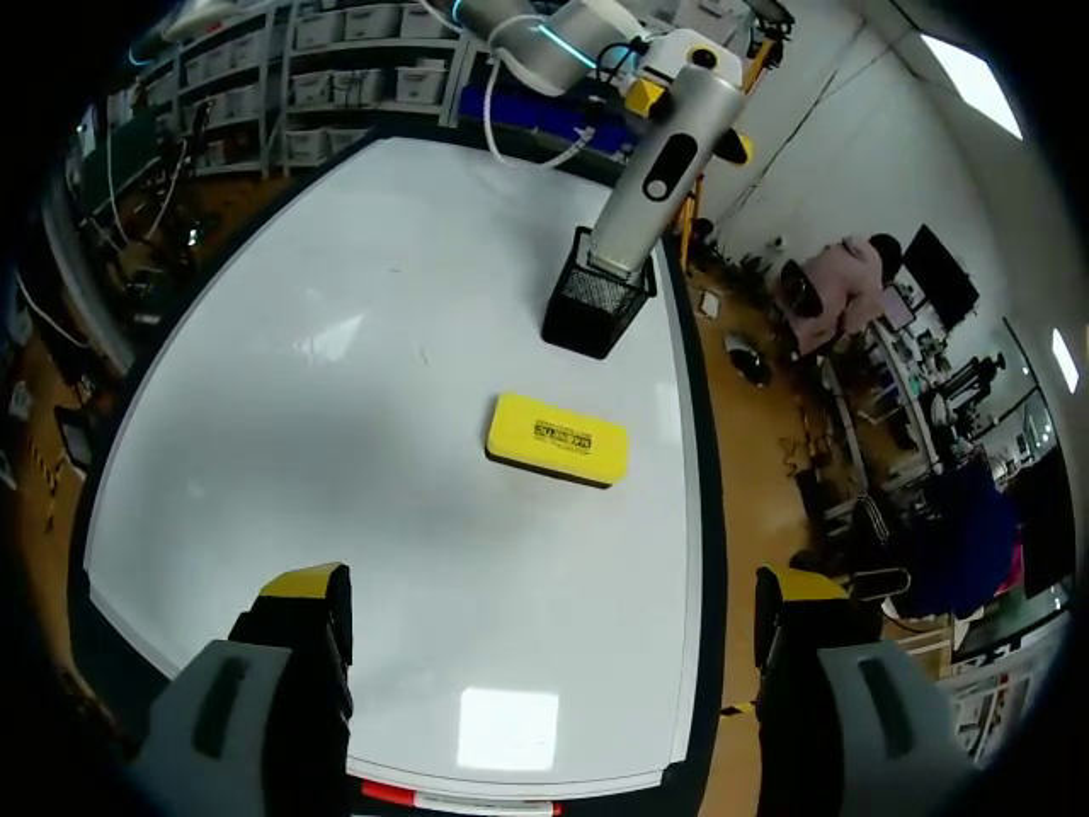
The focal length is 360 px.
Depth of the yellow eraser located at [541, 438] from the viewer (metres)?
Roughly 0.27 m.
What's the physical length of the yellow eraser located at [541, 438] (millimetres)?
Best guess, 109 mm.
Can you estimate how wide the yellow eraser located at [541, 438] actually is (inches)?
Approximately 2 in.
